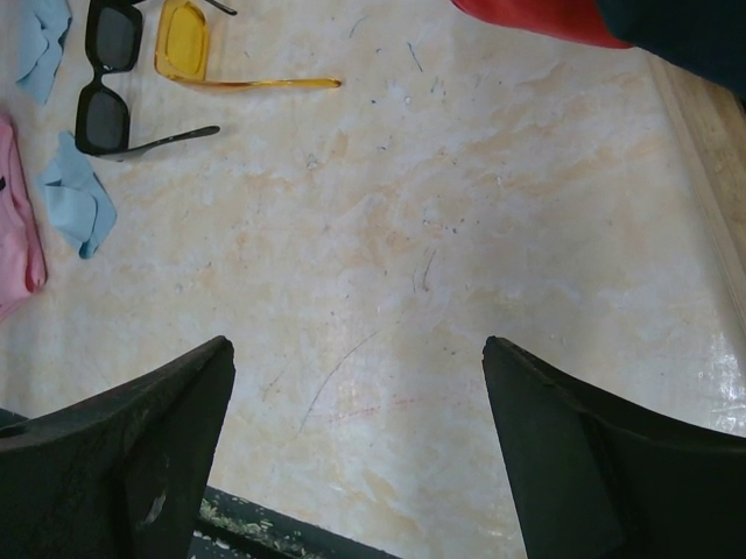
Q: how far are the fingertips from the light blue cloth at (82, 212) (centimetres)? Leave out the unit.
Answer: 44.3
